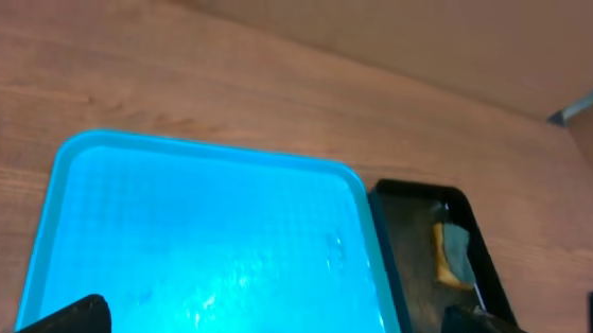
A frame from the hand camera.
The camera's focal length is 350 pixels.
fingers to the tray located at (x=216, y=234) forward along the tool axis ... 27.9 cm.
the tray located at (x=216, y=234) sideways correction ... 7.1 cm left.
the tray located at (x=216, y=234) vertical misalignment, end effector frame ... 15.7 cm down.
